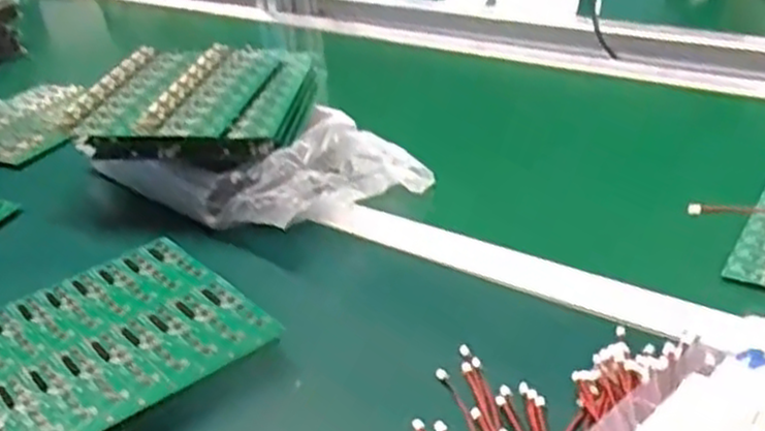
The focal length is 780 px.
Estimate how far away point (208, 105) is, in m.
0.724
